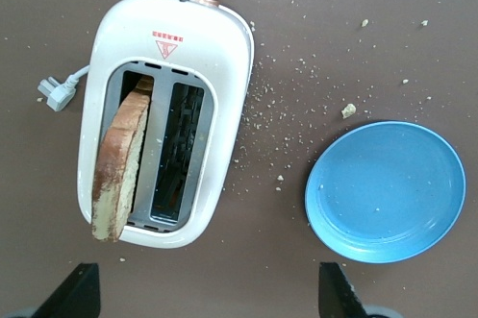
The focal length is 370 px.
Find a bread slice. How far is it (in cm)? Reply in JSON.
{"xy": [118, 169], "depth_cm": 24.5}
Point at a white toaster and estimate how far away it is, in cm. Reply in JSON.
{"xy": [166, 120], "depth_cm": 30.7}
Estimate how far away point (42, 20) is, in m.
0.440
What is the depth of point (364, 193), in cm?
48.5
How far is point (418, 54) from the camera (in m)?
0.433
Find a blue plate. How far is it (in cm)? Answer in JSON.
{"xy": [387, 191], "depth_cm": 48.2}
